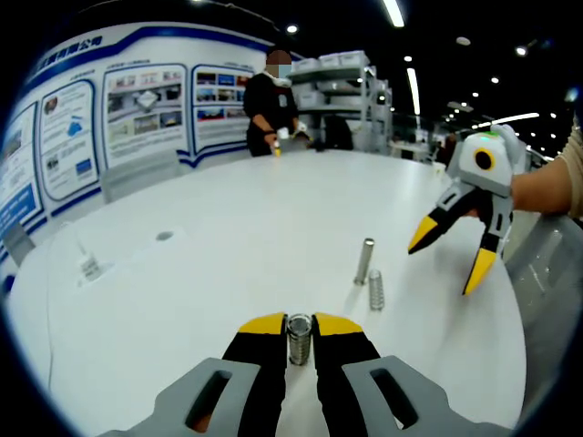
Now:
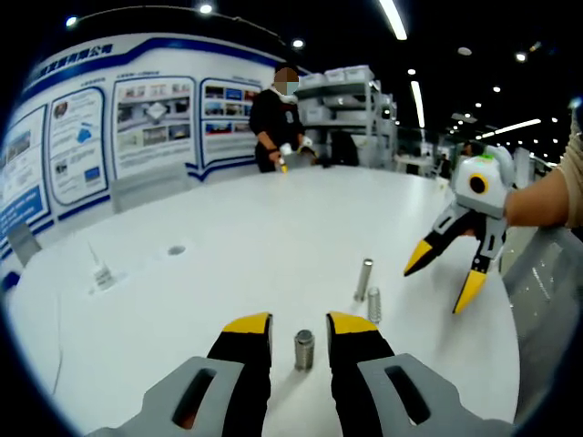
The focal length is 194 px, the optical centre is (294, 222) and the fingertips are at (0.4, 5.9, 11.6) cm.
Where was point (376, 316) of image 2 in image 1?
[379, 302]
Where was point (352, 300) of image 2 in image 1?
[351, 285]
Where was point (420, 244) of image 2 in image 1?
[424, 220]
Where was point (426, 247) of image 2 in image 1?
[431, 223]
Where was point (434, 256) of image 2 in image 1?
[439, 234]
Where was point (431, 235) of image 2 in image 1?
[435, 211]
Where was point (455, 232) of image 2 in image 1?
[459, 211]
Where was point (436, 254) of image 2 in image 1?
[441, 232]
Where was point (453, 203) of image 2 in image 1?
[457, 181]
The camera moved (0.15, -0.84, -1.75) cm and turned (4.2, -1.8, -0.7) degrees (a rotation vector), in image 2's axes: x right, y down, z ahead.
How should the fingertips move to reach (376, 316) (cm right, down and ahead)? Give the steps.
Same point in image 1: (379, 302)
Lens distortion: too large to triangulate
Depth ≈ 18.9 cm
Right of the camera ≈ 9.4 cm
Down from the camera ≈ 10.8 cm
Offset = (right, down, depth) − fingertips = (9.4, 10.8, 18.9) − (0.4, 5.9, 11.6) = (9.0, 4.9, 7.3) cm
Between the fingers? no
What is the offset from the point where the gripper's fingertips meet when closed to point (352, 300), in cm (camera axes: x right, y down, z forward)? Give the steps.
Same point in image 1: (351, 285)
Lens distortion: small
Corrected for the turn = (351, 285) rotated by (-4.2, 1.8, 0.7) degrees = (358, 303)
Parallax in x = 358 − 352 = 6 px, too small to triangulate
Depth ≈ 22.6 cm
Right of the camera ≈ 7.3 cm
Down from the camera ≈ 10.0 cm
Offset = (right, down, depth) − fingertips = (7.3, 10.0, 22.6) − (0.4, 5.9, 11.6) = (6.9, 4.1, 11.0) cm
Between the fingers? no
